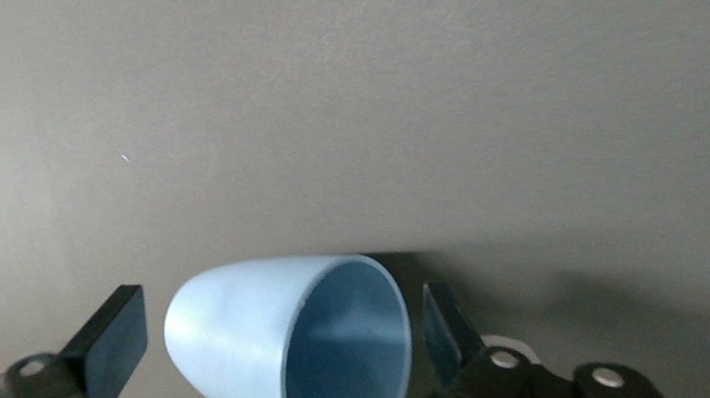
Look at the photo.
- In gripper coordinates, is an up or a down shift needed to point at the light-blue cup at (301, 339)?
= down
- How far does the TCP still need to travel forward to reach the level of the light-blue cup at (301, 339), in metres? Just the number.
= 0.080
